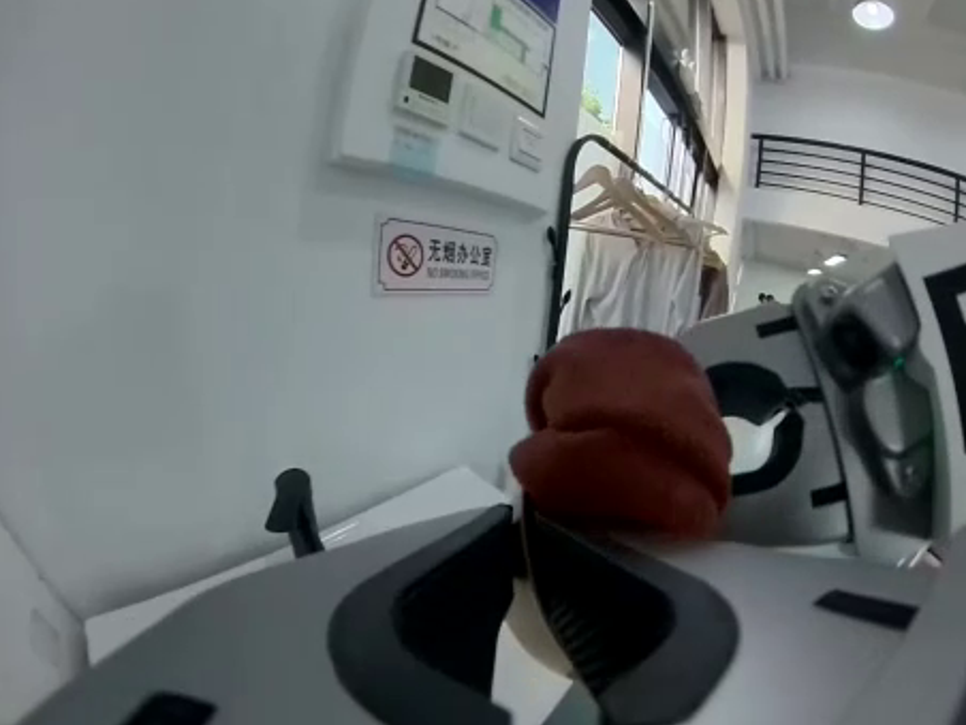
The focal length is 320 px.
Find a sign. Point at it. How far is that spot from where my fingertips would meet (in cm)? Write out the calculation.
Where the fingertips would meet: at (531, 498), depth ≈ 11.0 cm
Sign: at (434, 255), depth ≈ 51.8 cm
Forward = object depth - fingertip depth = 51.8 - 11.0 = 40.8 cm
Right of the fingertips ≈ -13.2 cm
Down from the fingertips ≈ -21.5 cm
Total distance = √(forward² + right² + down²) = √(40.8² + (-13.2)² + (-21.5)²) = 48.0 cm
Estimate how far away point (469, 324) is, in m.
0.61
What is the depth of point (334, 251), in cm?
39.6
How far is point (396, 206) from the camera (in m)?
0.44
